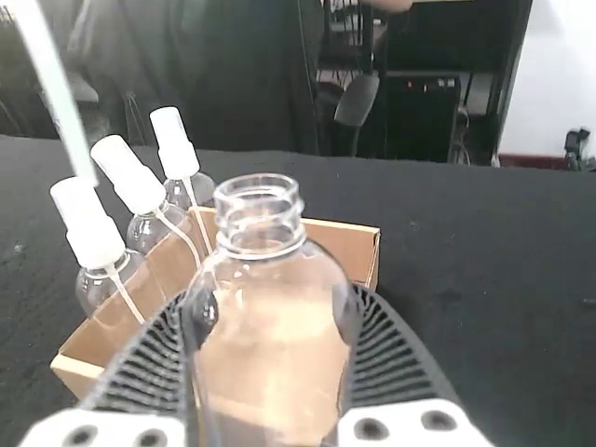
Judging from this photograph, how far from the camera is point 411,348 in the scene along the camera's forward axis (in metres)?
0.09

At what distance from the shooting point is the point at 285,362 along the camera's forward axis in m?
0.10

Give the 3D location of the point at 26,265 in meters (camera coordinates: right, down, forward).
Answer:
(-0.249, 0.043, 0.400)

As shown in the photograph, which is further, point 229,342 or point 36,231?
point 36,231

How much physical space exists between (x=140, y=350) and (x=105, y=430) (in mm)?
22

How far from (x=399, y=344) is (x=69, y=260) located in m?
0.38

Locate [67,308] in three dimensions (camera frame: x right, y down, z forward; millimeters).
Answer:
(-183, 73, 348)

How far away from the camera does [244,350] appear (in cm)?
10.3

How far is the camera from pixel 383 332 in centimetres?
9.9

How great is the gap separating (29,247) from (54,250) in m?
0.03

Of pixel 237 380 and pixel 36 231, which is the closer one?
pixel 237 380

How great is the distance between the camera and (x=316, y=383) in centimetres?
10.5

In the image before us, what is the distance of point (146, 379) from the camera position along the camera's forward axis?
89mm

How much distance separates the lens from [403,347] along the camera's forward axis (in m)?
0.09

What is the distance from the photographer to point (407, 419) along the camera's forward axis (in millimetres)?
76
